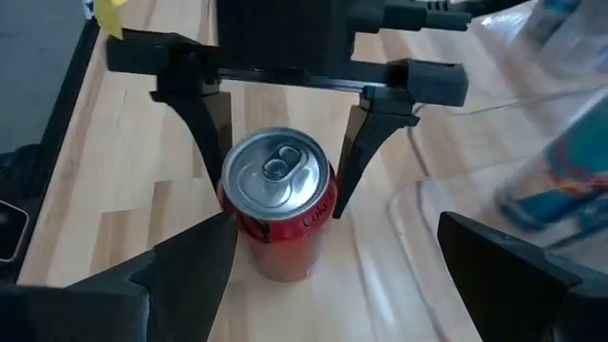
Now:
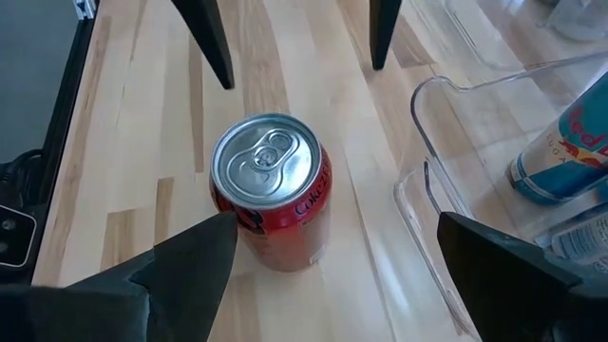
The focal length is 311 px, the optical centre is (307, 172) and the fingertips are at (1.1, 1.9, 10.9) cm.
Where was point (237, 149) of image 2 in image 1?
[249, 160]
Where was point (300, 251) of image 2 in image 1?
[298, 263]
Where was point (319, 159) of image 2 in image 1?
[327, 174]
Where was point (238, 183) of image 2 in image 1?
[248, 193]
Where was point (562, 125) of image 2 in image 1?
[549, 155]
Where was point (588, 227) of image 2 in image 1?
[570, 254]
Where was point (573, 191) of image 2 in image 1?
[555, 218]
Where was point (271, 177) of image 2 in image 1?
[280, 189]
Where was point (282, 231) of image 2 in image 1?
[286, 242]
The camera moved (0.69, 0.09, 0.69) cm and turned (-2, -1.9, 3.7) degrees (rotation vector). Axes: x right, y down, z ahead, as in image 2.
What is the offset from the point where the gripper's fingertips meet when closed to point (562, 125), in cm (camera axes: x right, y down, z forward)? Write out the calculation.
Same point in image 1: (549, 155)
Lens distortion: small
Corrected for the turn = (549, 155) rotated by (2, 1.9, -3.7) degrees = (565, 127)
Shift in x = 565 - 562 = 3 px, too small to triangulate
Depth ~ 21.3 cm
Right of the camera ~ 17.8 cm
Down from the camera ~ -3.2 cm
Offset = (right, down, depth) - fingertips = (17.8, -3.2, 21.3) - (1.1, 1.9, 10.9) = (16.7, -5.1, 10.4) cm
Would closing now pinch that exact spot? no
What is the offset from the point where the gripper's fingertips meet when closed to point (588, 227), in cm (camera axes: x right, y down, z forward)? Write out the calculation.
Same point in image 1: (570, 254)
Lens distortion: small
Corrected for the turn = (570, 254) rotated by (2, 1.9, -3.7) degrees = (591, 227)
Shift in x = 591 - 588 = 3 px, too small to triangulate
Depth ~ 20.7 cm
Right of the camera ~ 19.0 cm
Down from the camera ~ 3.7 cm
Offset = (right, down, depth) - fingertips = (19.0, 3.7, 20.7) - (1.1, 1.9, 10.9) = (17.9, 1.8, 9.8) cm
Would closing now pinch that exact spot? no
